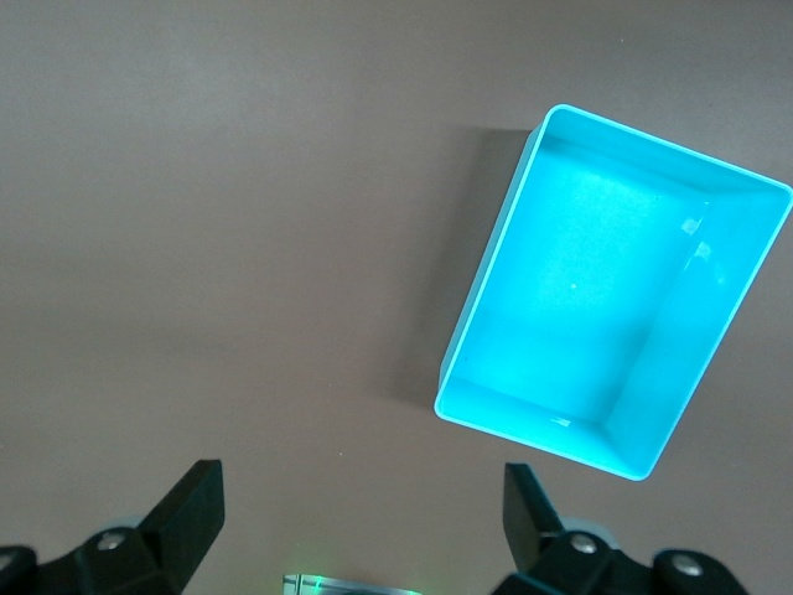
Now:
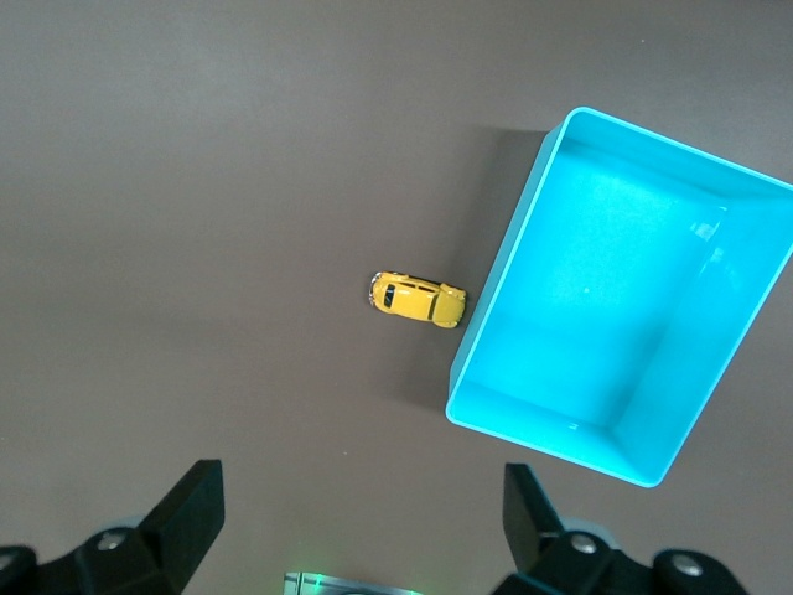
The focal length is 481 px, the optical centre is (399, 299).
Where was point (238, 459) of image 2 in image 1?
[234, 462]
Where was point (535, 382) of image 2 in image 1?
[526, 379]
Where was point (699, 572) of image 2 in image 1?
on the gripper
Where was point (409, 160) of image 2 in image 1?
[395, 162]
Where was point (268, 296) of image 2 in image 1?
[260, 299]
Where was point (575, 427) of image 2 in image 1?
[566, 423]
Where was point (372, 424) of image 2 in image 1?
[365, 423]
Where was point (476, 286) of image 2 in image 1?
[464, 285]
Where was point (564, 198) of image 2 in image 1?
[549, 197]
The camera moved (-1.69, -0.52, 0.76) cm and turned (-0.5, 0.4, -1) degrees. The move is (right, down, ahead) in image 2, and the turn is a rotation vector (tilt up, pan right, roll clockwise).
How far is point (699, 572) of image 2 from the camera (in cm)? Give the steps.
In image 1: it moves with the camera, so can't triangulate
Estimated depth ≈ 9.2 cm
